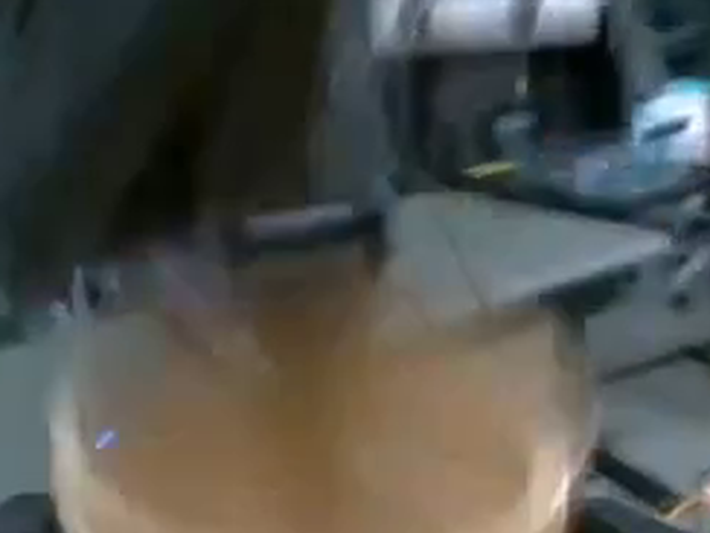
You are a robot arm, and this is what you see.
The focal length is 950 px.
**depth of point (x=333, y=50)
Options: 8.7 centimeters | 12.2 centimeters**
8.7 centimeters

**Along the viewing direction, how far away is point (x=656, y=345)?
Options: 151.4 centimeters | 333.0 centimeters**
333.0 centimeters

**What is the true 3D distance from point (x=1, y=493) to point (x=702, y=333)?
Options: 619.5 centimeters | 294.3 centimeters**
294.3 centimeters

**please estimate depth for point (x=702, y=333)
Options: 337.2 centimeters | 42.7 centimeters | 169.3 centimeters | 85.0 centimeters**
337.2 centimeters

**If I'm looking through this camera, how far away is point (x=1, y=493)?
Options: 119.1 centimeters | 168.9 centimeters | 83.9 centimeters**
83.9 centimeters

**Quick check: how far is point (x=679, y=336) from point (x=152, y=36)?
Options: 348.2 centimeters | 175.5 centimeters**
348.2 centimeters

**how far apart point (x=656, y=345) and point (x=269, y=4)
Options: 165.5 centimeters | 341.3 centimeters | 237.7 centimeters | 490.0 centimeters**
341.3 centimeters

**Estimate depth: point (x=269, y=4).
Options: 8.4 centimeters | 5.4 centimeters | 20.1 centimeters | 13.0 centimeters**
8.4 centimeters

